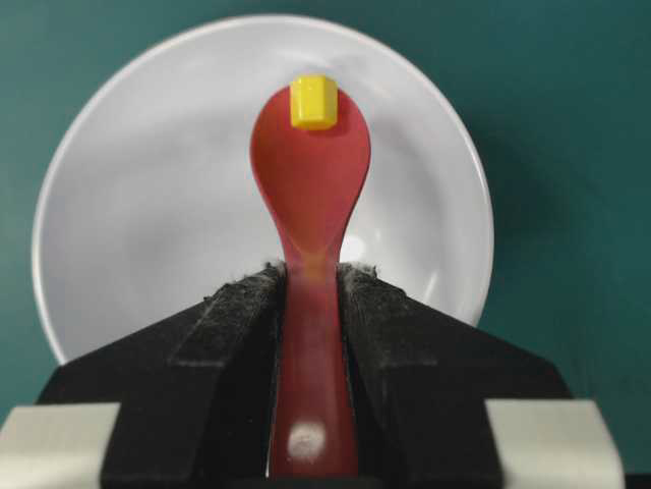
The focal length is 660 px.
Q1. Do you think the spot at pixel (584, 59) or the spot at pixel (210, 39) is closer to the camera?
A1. spot at pixel (210, 39)

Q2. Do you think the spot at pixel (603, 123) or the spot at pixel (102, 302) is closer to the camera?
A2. spot at pixel (102, 302)

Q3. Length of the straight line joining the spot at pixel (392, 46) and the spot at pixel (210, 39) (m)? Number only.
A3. 0.097

